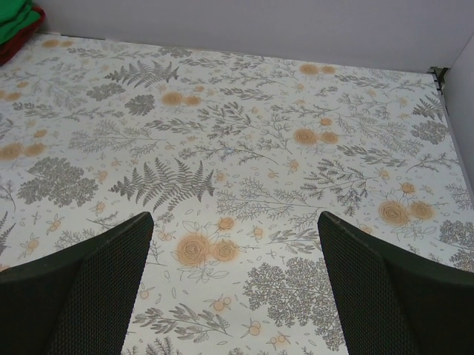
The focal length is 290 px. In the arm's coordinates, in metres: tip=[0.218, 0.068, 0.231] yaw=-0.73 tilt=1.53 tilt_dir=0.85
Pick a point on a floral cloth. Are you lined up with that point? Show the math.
Floral cloth: at (244, 140)
Spot straight below the gripper: (240, 317)
Offset right in the image ≈ 0.007 m
Offset up in the image ≈ 0.276 m
Image right, in the arm's axes = (cos(yaw), sin(yaw)) = (cos(-0.73), sin(-0.73)) = (0.745, -0.667)
Image up, in the arm's axes = (-sin(yaw), cos(yaw)) = (0.667, 0.745)
Move = offset right × image right + offset up × image up = 0.007 × (0.745, -0.667) + 0.276 × (0.667, 0.745) = (0.189, 0.201) m
New position = tip + move = (0.218, 0.068) + (0.189, 0.201) = (0.407, 0.269) m
Length of the move = √(0.189² + 0.201²) = 0.276 m
Lined up (within 0.02 m)? 0.276 ≥ 0.02, so no
